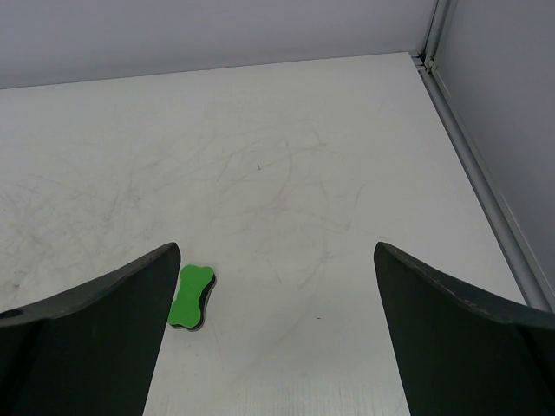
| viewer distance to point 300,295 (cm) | 38 |
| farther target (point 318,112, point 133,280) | point 318,112 |
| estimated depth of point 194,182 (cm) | 50 |
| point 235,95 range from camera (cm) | 62 |
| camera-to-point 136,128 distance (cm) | 59 |
